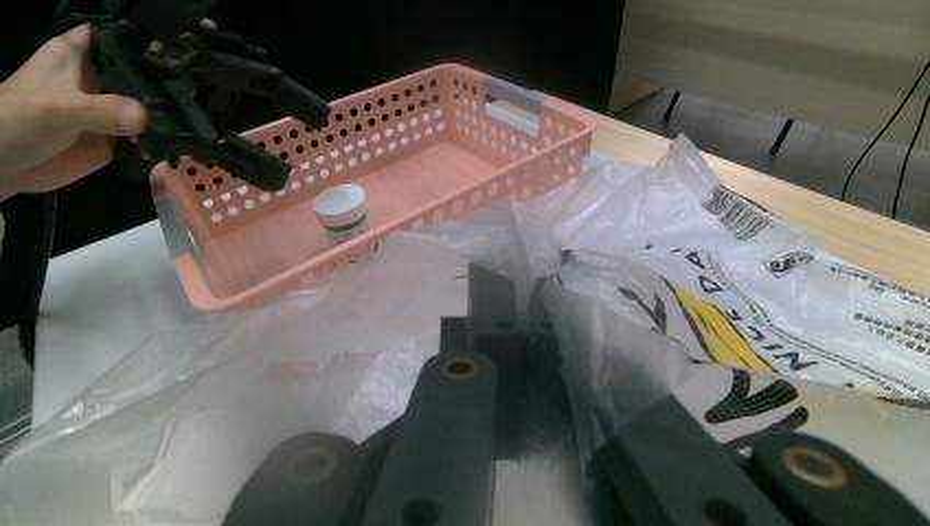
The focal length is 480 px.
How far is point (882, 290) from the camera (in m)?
0.24
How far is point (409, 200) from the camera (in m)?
0.45
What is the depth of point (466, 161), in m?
0.49
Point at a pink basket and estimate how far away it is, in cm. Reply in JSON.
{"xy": [439, 152], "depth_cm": 50.9}
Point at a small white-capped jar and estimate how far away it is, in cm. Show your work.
Position in the image: (341, 204)
Edge pixels: (322, 222), (365, 201)
Size in pixels = √((365 - 322)² + (222 - 201)²) = 48 px
True size ≈ 3.5 cm
Distance from the camera = focal length × true size / size in pixels = 480 × 3.5 / 48 = 35.0 cm
